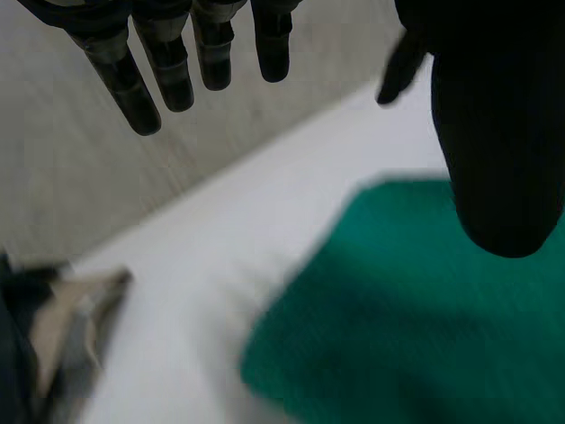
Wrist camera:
How much distance separates the camera from the spot at pixel (13,225) (m)? Number only. 0.546
need distance the spot at pixel (13,225) to the spot at pixel (354,37)
I need it in m. Number only. 0.753
Please report the distance between the lens and the spot at pixel (247,97). I need it in m. Number only. 0.693
